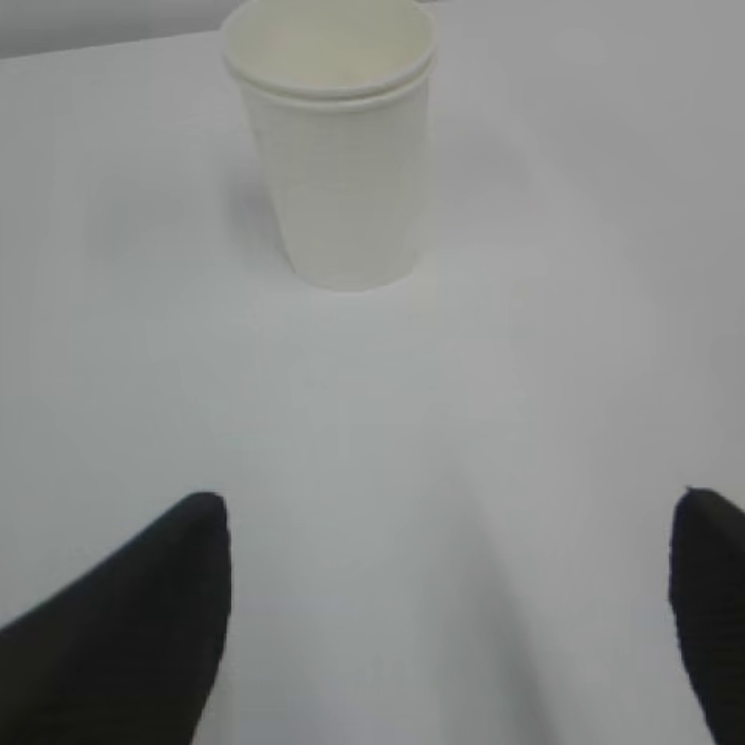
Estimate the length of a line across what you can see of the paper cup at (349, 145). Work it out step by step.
Real size: about 5.5 cm
Endpoints: (258, 145), (426, 145)
Size in the image = 426 - 258 = 168 px
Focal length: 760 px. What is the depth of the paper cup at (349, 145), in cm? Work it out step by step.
Depth = focal length * real size / size in the image = 760 * 5.5 / 168 = 24.9 cm
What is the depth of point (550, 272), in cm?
29.6
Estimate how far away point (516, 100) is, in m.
0.387
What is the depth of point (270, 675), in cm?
19.0
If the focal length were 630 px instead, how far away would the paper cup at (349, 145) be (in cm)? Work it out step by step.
Depth = focal length * real size / size in the image = 630 * 5.5 / 168 = 20.6 cm
